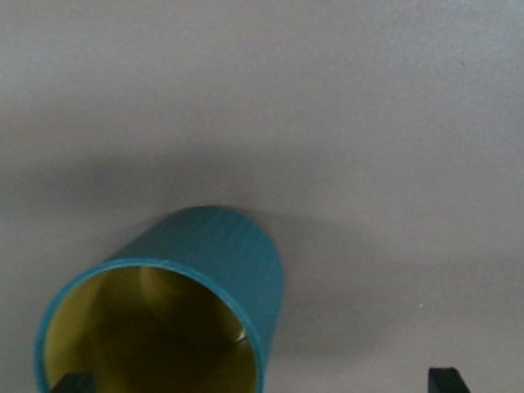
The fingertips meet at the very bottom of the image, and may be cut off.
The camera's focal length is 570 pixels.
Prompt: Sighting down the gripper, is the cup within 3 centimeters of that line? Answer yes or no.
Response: No.

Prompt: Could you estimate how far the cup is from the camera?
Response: 28.5 centimeters.

